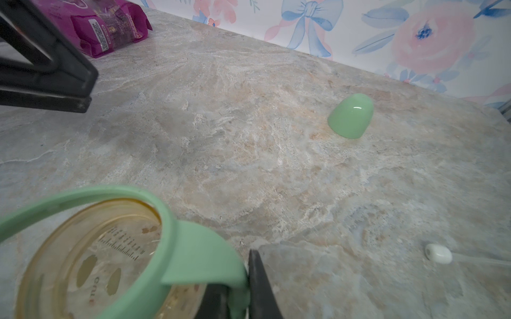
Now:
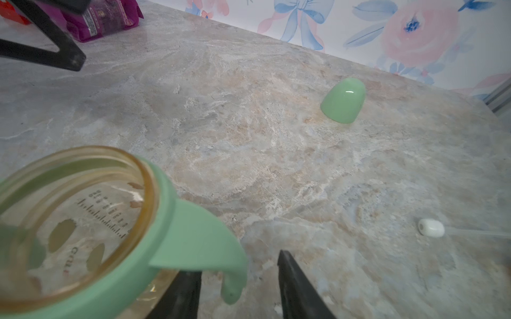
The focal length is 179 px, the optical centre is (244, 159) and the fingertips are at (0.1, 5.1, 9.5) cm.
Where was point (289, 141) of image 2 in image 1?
[296, 159]
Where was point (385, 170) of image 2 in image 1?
[392, 189]
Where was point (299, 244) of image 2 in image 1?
[305, 269]
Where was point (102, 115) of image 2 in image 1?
[115, 135]
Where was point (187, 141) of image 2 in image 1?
[195, 161]
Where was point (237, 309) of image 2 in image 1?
out of view
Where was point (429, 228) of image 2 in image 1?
[436, 254]
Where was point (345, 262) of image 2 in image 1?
[350, 288]
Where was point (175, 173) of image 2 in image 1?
[185, 194]
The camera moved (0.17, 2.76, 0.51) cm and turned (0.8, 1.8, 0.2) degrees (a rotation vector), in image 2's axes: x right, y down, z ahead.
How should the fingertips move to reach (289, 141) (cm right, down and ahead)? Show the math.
In image 1: (296, 159)
Lens distortion: small
Corrected for the turn = (296, 159) rotated by (-0.8, -1.8, -0.2) degrees = (290, 161)
Parallax in y = 161 − 141 = 20 px
Pixels from centre = 161 − 159 = 2 px
Depth = (focal length × move down − pixels from centre × move ahead) / parallax = (179 × 2.76 − 2 × 0.51) / 20 = (494.04 − 1.02) / 20 = 493.02 / 20 = 24.7 cm
Right of the camera ≈ 6.2 cm
Down from the camera ≈ -2.3 cm
From the fingertips = (right, down, depth) − fingertips = (6.2, -2.3, 24.7) − (0.1, 5.1, 9.5) = (6.1, -7.4, 15.2) cm
Between the fingers? no
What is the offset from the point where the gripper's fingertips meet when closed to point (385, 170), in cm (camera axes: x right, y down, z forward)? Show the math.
In image 1: (392, 189)
Lens distortion: small
Corrected for the turn = (392, 189) rotated by (-0.8, -1.8, -0.2) degrees = (383, 190)
Parallax in y = 190 − 170 = 20 px
Pixels from centre = 190 − 159 = 31 px
Depth = (focal length × move down − pixels from centre × move ahead) / parallax = (179 × 2.76 − 31 × 0.51) / 20 = (494.04 − 15.81) / 20 = 478.23 / 20 = 23.9 cm
Right of the camera ≈ 18.9 cm
Down from the camera ≈ 1.3 cm
From the fingertips = (right, down, depth) − fingertips = (18.9, 1.3, 23.9) − (0.1, 5.1, 9.5) = (18.8, -3.8, 14.4) cm
Between the fingers? no
